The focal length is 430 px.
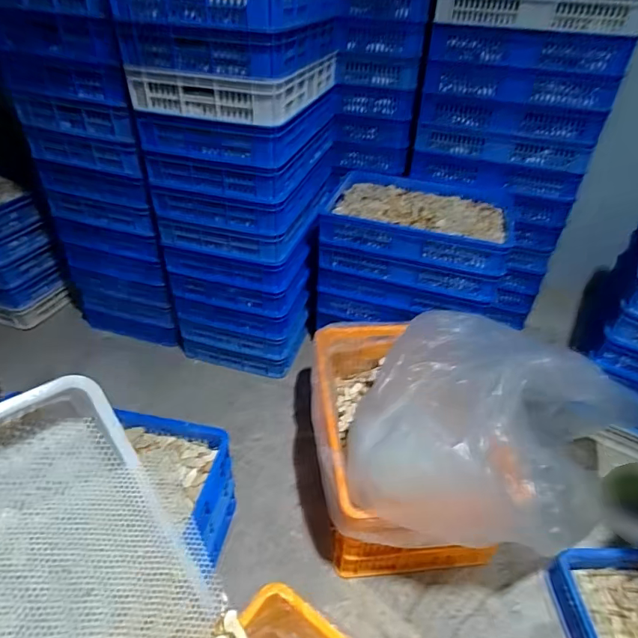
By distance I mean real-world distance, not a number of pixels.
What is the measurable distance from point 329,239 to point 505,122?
69.7 centimetres

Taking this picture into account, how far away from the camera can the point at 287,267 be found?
4.363 ft

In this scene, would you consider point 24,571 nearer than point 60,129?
Yes

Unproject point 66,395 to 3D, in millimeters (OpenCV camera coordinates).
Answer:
(-369, 112, 629)

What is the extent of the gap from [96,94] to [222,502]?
111.6cm

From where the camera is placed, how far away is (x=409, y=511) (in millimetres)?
889

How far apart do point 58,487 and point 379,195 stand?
1312 millimetres

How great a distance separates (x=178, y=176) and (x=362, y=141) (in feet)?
2.405

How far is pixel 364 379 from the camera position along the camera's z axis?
4.240ft

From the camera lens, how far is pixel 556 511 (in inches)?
34.18

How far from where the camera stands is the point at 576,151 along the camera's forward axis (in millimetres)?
1376

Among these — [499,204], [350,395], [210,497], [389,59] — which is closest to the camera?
[210,497]

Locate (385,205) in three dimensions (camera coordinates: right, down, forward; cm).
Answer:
(23.1, -39.5, 150.3)

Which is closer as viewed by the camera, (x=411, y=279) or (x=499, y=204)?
(x=411, y=279)

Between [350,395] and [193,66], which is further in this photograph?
[350,395]

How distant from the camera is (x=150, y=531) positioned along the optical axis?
575 mm

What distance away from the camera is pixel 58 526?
0.557 metres

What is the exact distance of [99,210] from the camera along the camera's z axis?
137.8 centimetres

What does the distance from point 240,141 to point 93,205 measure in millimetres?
609

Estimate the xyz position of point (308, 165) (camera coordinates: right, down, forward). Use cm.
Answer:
(-3.4, -48.8, 136.6)

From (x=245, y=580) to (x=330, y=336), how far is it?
2.193 ft

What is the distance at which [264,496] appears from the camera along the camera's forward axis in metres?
1.213

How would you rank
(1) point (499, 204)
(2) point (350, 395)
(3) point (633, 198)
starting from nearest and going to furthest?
1. (2) point (350, 395)
2. (1) point (499, 204)
3. (3) point (633, 198)
